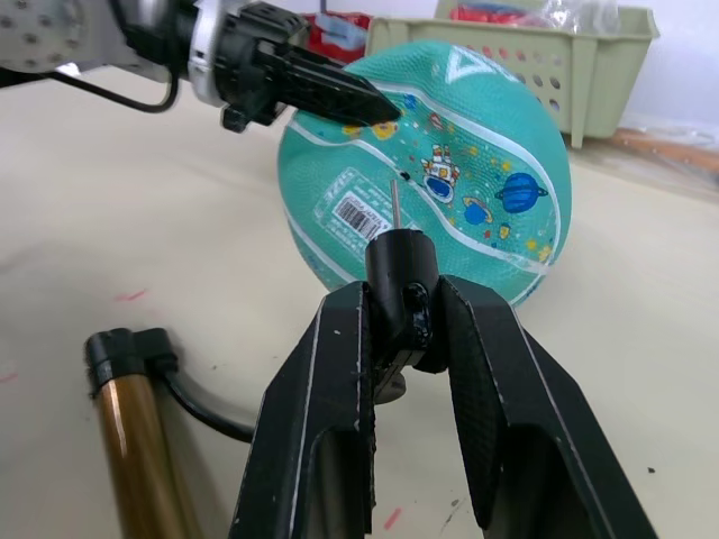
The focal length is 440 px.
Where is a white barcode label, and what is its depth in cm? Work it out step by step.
Location: (365, 221)
Endpoints: (353, 229), (370, 207)
Size in pixels = √((370 - 353)² + (229 - 207)²) = 28 px
Physical size ≈ 1.5 cm
Distance from the camera = focal length · physical size / size in pixels = 440 · 1.5 / 28 = 23.6 cm
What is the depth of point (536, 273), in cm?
22.4
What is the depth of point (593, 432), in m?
0.06
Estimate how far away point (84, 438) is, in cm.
22.9
